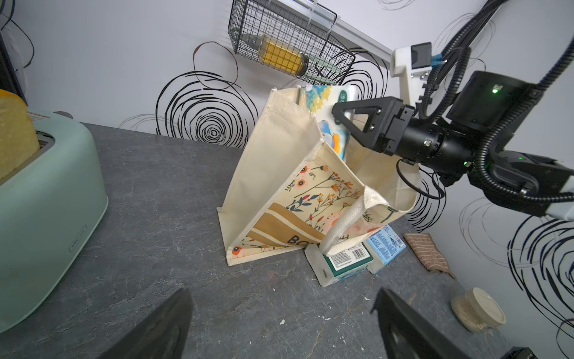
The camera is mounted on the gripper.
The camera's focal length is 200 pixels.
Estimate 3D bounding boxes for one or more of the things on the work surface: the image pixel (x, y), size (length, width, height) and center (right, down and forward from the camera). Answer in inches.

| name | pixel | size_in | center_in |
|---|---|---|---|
| green and white box | [328, 270] | [5.9, 3.1, 2.4] | [4.7, 7.5, 18.1] |

